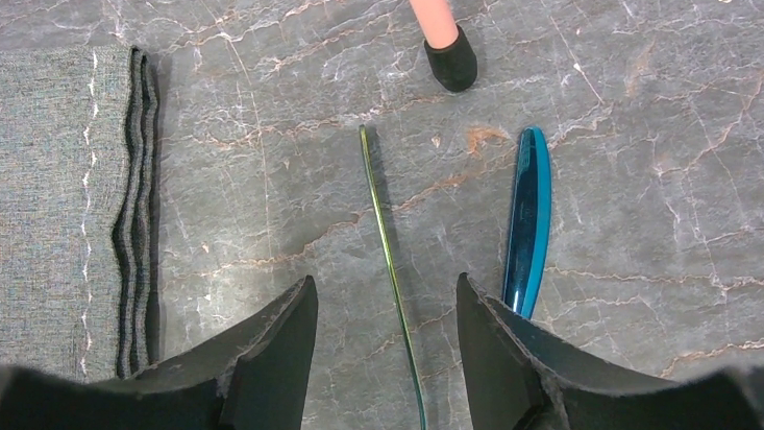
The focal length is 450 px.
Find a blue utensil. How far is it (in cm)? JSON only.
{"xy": [527, 214], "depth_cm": 20.0}
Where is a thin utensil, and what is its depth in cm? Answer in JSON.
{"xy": [387, 246], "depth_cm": 20.9}
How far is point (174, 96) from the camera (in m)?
0.226
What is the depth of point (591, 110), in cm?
20.5
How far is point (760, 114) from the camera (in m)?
0.198
